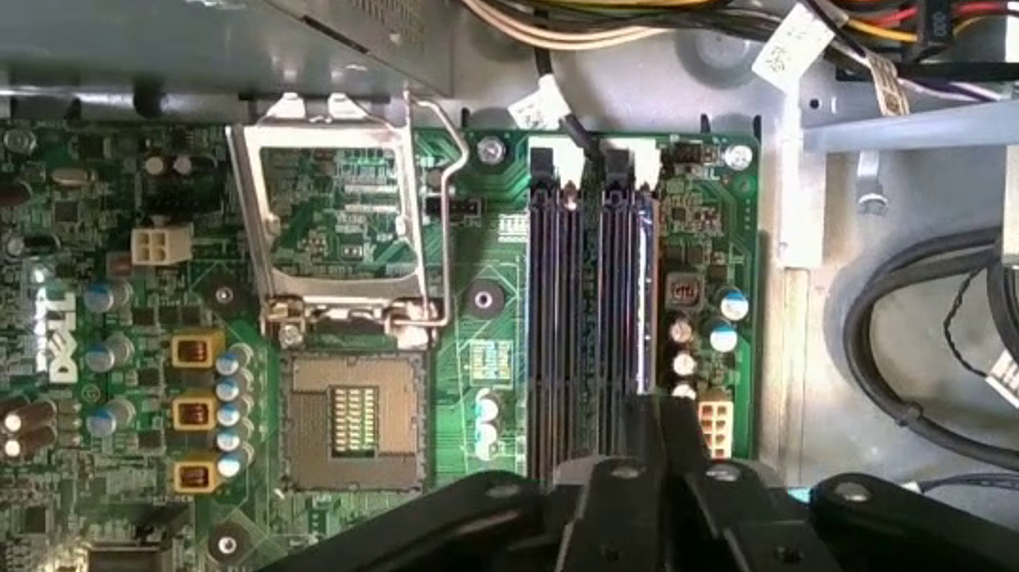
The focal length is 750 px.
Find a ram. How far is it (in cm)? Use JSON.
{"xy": [648, 302], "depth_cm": 20.1}
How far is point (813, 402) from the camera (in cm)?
24.0
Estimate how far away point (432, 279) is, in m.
0.21
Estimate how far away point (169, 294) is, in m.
0.21
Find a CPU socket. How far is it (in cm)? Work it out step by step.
Position in the image: (351, 415)
Opposite edges: (288, 422), (423, 422)
Size in the image = 423 - 288 = 135 px
Real size ≈ 3.9 cm
Distance from the camera = focal length × real size / size in the image = 750 × 3.9 / 135 = 21.7 cm
